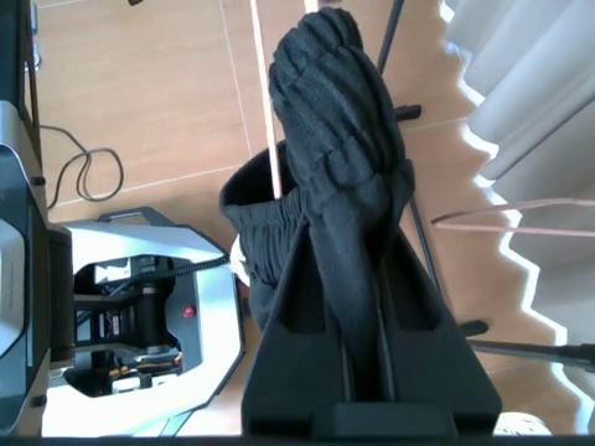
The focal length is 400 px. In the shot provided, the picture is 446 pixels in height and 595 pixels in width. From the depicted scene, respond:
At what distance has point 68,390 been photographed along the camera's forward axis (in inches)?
38.27

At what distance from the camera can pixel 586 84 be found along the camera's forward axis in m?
0.882

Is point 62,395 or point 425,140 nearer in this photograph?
point 62,395

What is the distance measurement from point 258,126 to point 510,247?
3.191ft

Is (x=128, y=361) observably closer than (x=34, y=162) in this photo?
No

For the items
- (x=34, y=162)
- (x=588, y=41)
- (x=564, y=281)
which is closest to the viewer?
(x=34, y=162)

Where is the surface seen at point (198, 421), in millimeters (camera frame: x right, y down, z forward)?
(-294, 598, 1199)

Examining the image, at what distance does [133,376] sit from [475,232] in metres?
1.138

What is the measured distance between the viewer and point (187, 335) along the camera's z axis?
1015mm

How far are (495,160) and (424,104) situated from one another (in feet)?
1.107

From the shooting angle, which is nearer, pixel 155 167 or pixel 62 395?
pixel 62 395

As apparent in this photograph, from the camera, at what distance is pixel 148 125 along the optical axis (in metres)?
1.396

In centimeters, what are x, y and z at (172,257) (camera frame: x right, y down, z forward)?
(-32.2, 8.9, 104.8)

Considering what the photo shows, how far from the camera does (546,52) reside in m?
0.985

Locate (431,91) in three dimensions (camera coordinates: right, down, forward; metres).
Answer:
(0.509, -0.498, 1.475)

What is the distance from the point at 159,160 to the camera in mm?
1367

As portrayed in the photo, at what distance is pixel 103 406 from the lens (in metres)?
0.963

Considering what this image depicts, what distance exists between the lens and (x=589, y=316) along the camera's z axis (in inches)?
45.27

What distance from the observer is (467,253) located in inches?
52.10

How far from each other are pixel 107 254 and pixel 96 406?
36.8 centimetres

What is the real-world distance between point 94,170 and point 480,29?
1374 mm

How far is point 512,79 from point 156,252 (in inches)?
43.74

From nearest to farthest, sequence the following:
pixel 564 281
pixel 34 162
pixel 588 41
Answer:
pixel 34 162 < pixel 588 41 < pixel 564 281
